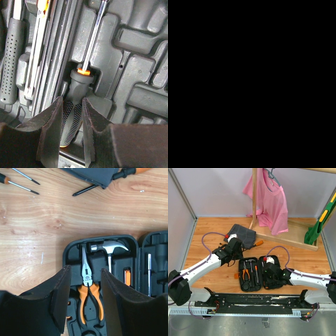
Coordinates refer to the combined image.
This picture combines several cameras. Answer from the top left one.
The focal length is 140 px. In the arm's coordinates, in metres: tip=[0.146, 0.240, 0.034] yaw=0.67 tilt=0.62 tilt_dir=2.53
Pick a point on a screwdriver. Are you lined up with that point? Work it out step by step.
Screwdriver: at (79, 78)
Going straight down, the gripper lands at: (72, 101)
Offset right in the picture ~ 0.010 m
Offset up in the picture ~ 0.028 m
Picture right, in the arm's axes = (cos(yaw), sin(yaw)) = (cos(0.67), sin(0.67)) = (0.784, 0.621)
Picture up, in the arm's axes = (-sin(yaw), cos(yaw)) = (-0.621, 0.784)
Move = offset right * picture right + offset up * picture up = 0.010 * (0.784, 0.621) + 0.028 * (-0.621, 0.784) = (-0.010, 0.028) m
Goal = tip + move = (0.146, 0.240) + (-0.010, 0.028) = (0.136, 0.268) m
Length of the move = sqrt((-0.010)**2 + 0.028**2) = 0.030 m
Lined up (within 0.02 m)? 0.030 >= 0.02, so no
